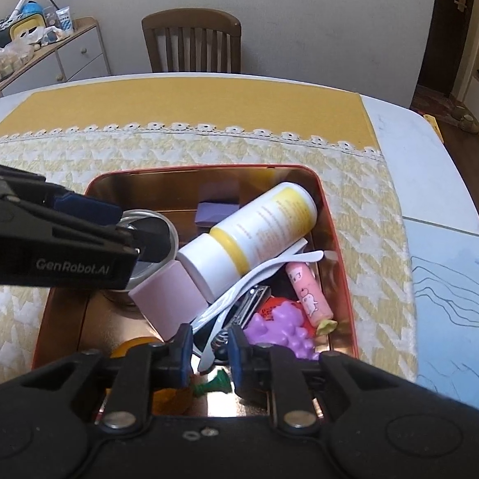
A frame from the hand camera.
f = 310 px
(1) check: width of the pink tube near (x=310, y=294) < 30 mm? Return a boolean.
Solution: true
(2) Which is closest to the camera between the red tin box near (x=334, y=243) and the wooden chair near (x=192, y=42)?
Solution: the red tin box
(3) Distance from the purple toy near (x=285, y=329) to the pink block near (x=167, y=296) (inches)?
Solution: about 3 in
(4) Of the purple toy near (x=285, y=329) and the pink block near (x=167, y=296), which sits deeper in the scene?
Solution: the pink block
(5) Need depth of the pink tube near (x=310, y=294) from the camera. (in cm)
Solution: about 20 cm
